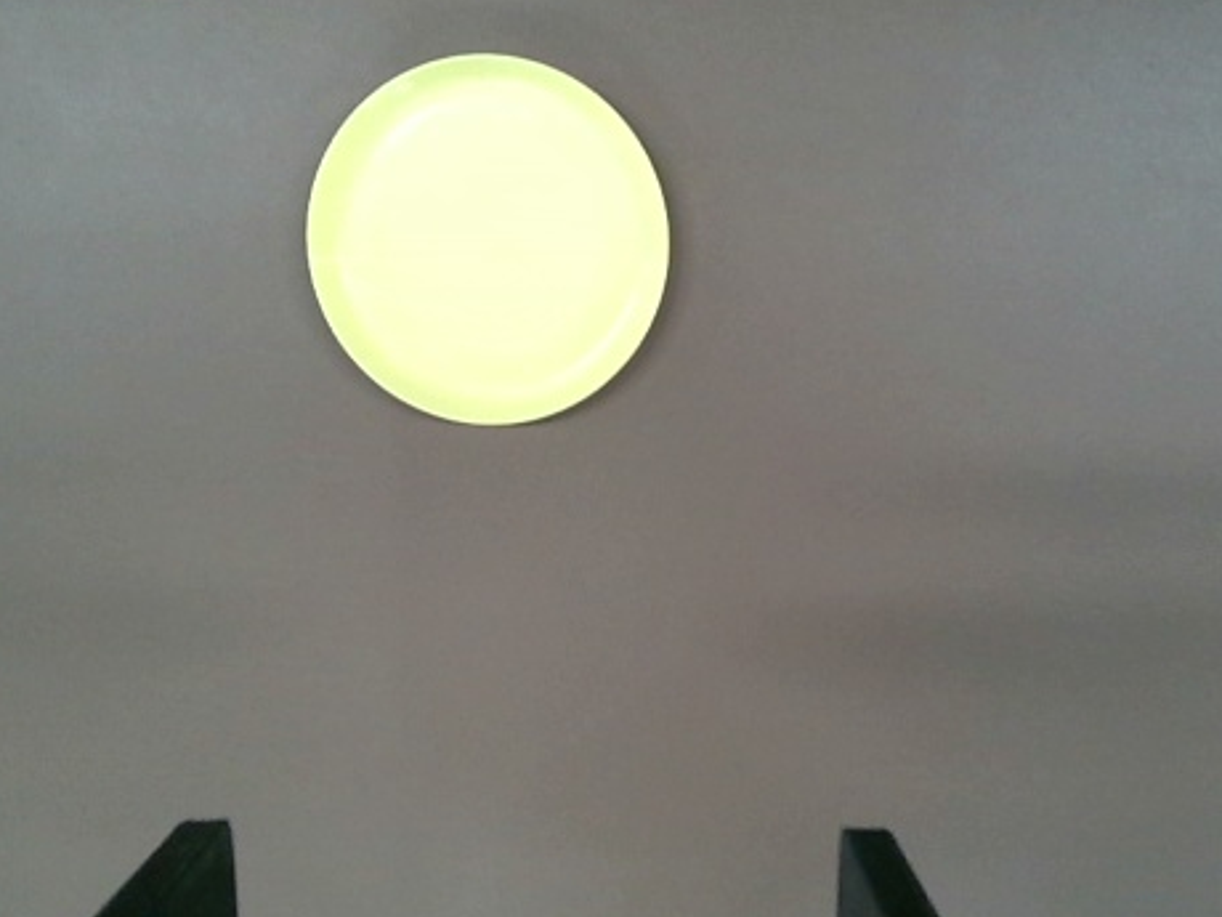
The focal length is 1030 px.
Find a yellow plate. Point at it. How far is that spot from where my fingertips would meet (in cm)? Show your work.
Where the fingertips would meet: pixel (547, 854), depth ≈ 16.4 cm
Yellow plate: pixel (487, 216), depth ≈ 53.6 cm
Ahead = object depth − fingertip depth = 53.6 − 16.4 = 37.2 cm
Right of the fingertips ≈ -5.6 cm
Down from the fingertips ≈ -19.7 cm
Distance = √(ahead² + right² + down²) = √(37.2² + (-5.6)² + (-19.7)²) = 42.5 cm
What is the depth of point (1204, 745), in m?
0.60
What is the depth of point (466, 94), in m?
0.52
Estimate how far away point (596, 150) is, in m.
0.53
